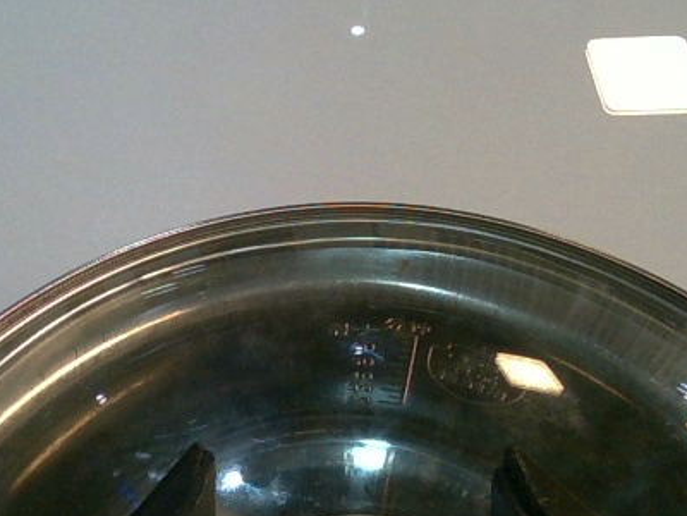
**Question:** how far is it the lid @ [428, 332] to the spot at [577, 284]
Measure in mm. Use a full sentence.
**Answer:** In the real scene, the lid @ [428, 332] and the spot at [577, 284] are separated by 40 millimetres, point to point.

**Question:** Would you say the spot at [468, 344] is behind the spot at [682, 131], depth-wise, from the camera's view? Write 1 for yes and 0 for no.
**Answer:** 0

**Question:** Is the lid @ [428, 332] nearer than 300 millimetres to the camera or not? Write 1 for yes and 0 for no.
**Answer:** 1

**Question:** Does the spot at [552, 344] lie farther from the camera than the spot at [514, 6]? Write 1 for yes and 0 for no.
**Answer:** 0

**Question:** Measure how far the spot at [682, 131] and the spot at [258, 236] are from each other. Measure in mm. Use a full sentence.
**Answer:** A string stretched from the spot at [682, 131] to the spot at [258, 236] would measure 324 millimetres.

